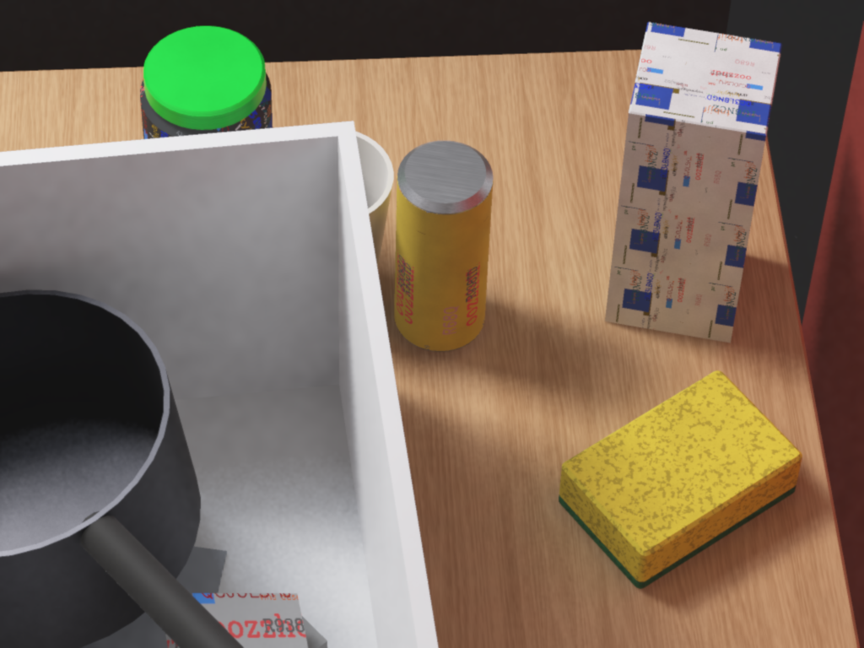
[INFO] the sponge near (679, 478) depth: 1.60 m
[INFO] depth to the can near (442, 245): 1.61 m
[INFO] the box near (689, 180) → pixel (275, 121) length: 0.32 m
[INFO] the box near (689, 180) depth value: 1.60 m
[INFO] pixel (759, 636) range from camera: 1.58 m
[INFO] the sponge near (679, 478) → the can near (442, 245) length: 0.18 m
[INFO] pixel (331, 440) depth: 1.65 m
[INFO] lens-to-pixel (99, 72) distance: 1.82 m
